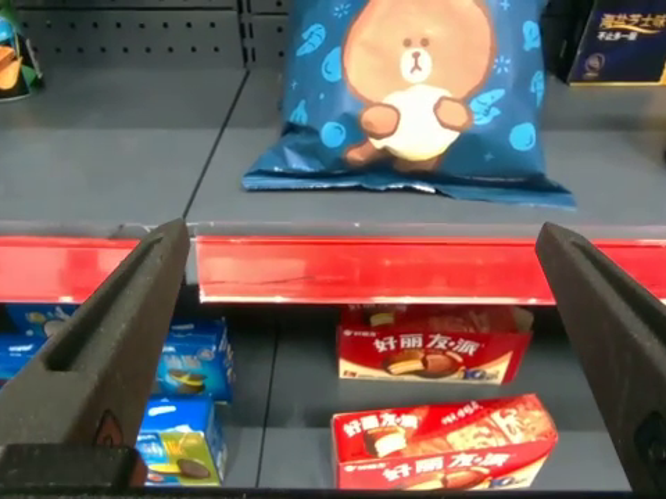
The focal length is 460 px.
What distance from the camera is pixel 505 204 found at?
294 mm

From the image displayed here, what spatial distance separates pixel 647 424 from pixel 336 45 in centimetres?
25.0

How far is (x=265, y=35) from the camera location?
476 mm

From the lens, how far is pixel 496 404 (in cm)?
52.5

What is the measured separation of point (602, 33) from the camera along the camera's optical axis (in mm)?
434

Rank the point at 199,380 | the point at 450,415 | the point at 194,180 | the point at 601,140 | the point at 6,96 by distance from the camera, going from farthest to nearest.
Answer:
the point at 199,380 → the point at 450,415 → the point at 6,96 → the point at 601,140 → the point at 194,180

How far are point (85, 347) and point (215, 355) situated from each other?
529 mm

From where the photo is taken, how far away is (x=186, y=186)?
1.013ft

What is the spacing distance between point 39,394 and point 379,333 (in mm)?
580

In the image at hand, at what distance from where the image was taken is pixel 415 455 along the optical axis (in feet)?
1.584

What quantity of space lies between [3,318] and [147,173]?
0.514 m

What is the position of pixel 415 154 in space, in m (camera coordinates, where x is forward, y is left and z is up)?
(0.279, -0.051, 0.059)

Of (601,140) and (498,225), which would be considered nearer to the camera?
(498,225)

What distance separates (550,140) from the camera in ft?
1.203

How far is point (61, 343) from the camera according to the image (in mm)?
76

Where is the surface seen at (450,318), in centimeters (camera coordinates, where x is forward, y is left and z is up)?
(62.0, -16.0, -9.4)

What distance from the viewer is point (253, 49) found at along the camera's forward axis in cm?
48.6

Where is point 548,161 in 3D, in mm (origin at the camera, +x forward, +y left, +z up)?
(339, -162, 66)

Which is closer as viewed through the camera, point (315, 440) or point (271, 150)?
point (271, 150)

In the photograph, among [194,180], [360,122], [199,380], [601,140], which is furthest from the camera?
[199,380]

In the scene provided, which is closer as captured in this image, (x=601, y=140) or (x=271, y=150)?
(x=271, y=150)

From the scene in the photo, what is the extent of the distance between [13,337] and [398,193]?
0.550 metres

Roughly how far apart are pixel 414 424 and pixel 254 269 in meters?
0.329
